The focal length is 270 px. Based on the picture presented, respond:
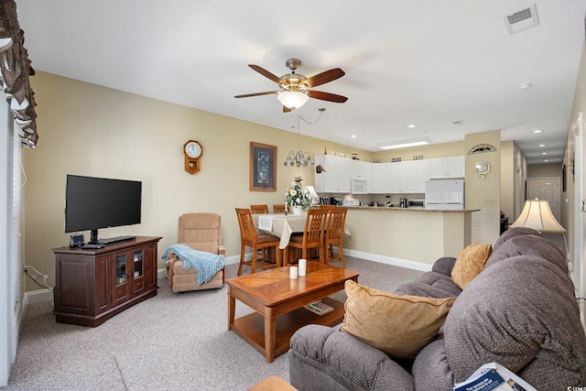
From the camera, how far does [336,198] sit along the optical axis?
6.84 m

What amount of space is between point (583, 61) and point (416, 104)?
181 centimetres

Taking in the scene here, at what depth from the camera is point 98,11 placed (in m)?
2.11

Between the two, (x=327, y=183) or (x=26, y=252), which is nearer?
(x=26, y=252)

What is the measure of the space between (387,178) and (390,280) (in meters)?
4.37

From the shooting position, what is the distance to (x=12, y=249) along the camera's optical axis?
78.3 inches

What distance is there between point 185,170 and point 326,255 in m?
2.57

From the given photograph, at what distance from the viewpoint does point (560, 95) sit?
12.0ft

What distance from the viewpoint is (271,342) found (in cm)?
196

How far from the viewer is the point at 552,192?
10180mm

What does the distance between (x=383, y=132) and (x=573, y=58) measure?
3.20 meters

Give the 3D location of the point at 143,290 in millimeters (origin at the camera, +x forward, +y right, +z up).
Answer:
(3084, -1700, -1082)

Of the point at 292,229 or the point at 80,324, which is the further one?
the point at 292,229

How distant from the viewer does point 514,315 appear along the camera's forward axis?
0.71 metres

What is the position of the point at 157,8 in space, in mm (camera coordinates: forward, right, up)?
(2070, -1030, 1424)

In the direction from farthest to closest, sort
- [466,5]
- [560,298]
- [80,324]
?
[80,324] > [466,5] > [560,298]

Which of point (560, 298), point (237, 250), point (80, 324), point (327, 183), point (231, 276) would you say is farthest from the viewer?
point (327, 183)

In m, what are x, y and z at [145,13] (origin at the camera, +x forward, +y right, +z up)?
(2.12, -1.16, 1.42)

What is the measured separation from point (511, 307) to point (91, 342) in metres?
2.86

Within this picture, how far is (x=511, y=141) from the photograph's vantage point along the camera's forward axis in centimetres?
639

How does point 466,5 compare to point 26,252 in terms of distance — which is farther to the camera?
point 26,252

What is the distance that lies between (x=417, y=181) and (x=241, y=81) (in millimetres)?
5518

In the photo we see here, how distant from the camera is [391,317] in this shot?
1066mm
